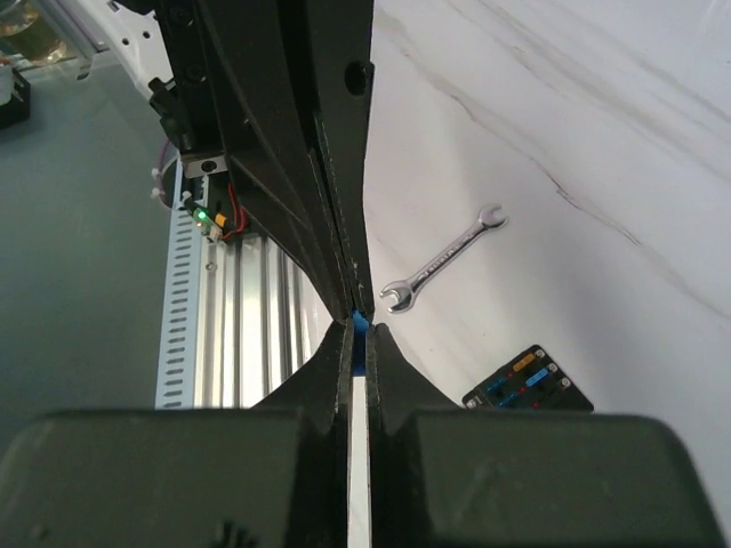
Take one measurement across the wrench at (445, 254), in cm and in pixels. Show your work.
Physical size ≈ 14.5 cm
Edge pixels: (396, 298), (500, 206)
Size in the image = √((500 - 396)² + (298 - 206)²) = 139 px
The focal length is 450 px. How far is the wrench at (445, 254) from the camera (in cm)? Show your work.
Depth = focal length × physical size / size in the image = 450 × 14.5 / 139 = 46.9 cm
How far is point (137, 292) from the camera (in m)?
0.493
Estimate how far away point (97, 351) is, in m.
0.469
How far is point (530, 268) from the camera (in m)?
0.428
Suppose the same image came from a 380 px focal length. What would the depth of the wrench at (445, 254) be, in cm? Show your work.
Depth = focal length × physical size / size in the image = 380 × 14.5 / 139 = 39.6 cm
